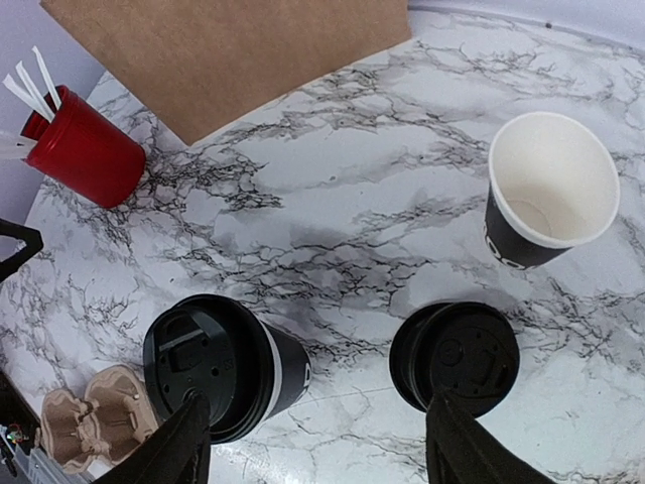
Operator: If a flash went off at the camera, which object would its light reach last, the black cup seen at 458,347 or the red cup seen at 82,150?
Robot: The red cup.
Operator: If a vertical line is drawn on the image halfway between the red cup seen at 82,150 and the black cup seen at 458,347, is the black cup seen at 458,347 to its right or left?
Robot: Right.
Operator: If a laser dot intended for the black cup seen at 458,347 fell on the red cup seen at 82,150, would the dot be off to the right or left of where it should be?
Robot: Left.
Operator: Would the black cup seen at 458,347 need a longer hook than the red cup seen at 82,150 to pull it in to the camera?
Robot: No.
